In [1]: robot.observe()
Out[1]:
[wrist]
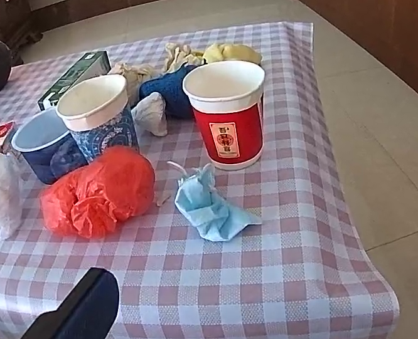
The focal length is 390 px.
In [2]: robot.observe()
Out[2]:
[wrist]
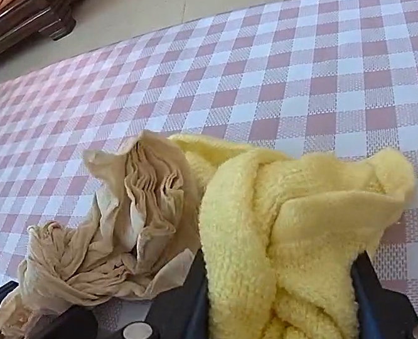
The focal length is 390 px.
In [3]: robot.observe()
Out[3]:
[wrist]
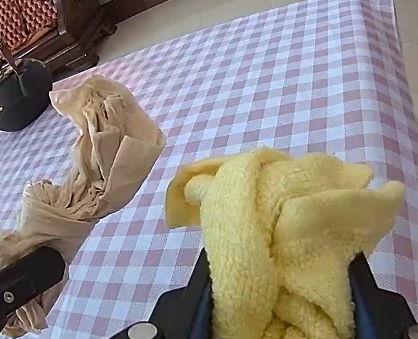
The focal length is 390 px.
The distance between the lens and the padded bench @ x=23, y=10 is 242cm.
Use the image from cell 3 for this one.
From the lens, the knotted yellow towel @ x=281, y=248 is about 9cm away.
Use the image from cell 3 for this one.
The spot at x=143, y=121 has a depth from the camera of 18cm.
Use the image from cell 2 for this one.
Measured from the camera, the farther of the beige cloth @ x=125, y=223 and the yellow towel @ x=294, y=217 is the beige cloth.
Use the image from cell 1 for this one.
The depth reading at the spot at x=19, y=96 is 61cm.
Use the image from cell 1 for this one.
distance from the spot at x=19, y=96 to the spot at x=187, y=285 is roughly 52cm
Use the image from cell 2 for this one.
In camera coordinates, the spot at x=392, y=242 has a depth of 13cm.
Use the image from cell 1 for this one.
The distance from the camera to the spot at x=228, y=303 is 25cm.
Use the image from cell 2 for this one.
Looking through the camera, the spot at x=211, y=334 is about 9cm away.
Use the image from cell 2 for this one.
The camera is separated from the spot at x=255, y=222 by 10cm.
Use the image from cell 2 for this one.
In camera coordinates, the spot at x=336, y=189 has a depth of 11cm.
